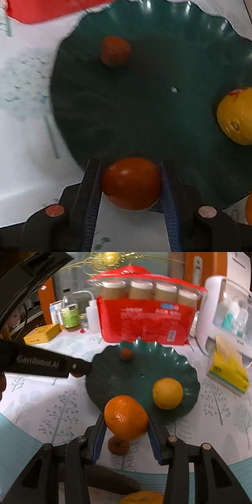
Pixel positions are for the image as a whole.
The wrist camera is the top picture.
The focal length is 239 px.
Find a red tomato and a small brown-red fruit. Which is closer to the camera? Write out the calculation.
Red tomato: at (131, 183), depth ≈ 10.5 cm
Small brown-red fruit: at (115, 51), depth ≈ 22.0 cm
Depths: 10.5 < 22.0
Answer: red tomato
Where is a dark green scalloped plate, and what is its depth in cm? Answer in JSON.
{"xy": [148, 84], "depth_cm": 23.3}
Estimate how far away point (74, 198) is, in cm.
8.5
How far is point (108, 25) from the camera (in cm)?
24.9
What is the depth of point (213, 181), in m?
0.192
